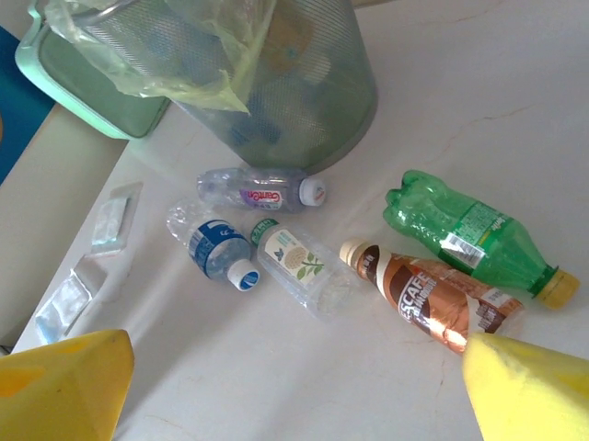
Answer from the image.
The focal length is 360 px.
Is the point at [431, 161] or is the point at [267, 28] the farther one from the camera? In terms of distance to the camera, between the point at [431, 161] and the point at [267, 28] the larger belongs to the point at [431, 161].
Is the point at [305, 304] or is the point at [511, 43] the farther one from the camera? In terms of distance to the camera, between the point at [305, 304] and the point at [511, 43] the larger belongs to the point at [511, 43].
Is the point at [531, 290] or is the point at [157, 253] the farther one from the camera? In terms of distance to the camera, between the point at [531, 290] and the point at [157, 253] the larger belongs to the point at [157, 253].
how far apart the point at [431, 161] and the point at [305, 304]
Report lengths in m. A straight line from the point at [431, 161] to the point at [305, 304] would be 0.213 m long.
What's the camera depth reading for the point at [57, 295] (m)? The picture puts the point at [57, 295] at a depth of 0.611 m.
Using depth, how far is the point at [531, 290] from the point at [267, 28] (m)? The actual distance between the point at [531, 290] and the point at [267, 28] is close to 0.296 m.
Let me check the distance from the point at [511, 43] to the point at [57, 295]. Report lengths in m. The straight-line distance between the point at [511, 43] and the point at [57, 295] is 0.762 m.
